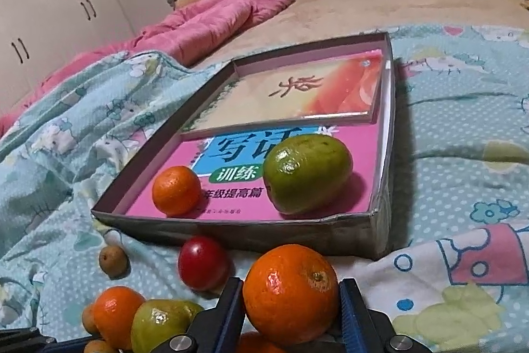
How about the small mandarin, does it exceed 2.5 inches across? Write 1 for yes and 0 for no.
0
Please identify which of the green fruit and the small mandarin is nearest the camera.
The green fruit.
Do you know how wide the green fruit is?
2.0 inches.
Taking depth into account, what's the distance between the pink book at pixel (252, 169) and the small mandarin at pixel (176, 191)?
2.4 inches.
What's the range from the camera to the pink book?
8.9 inches.
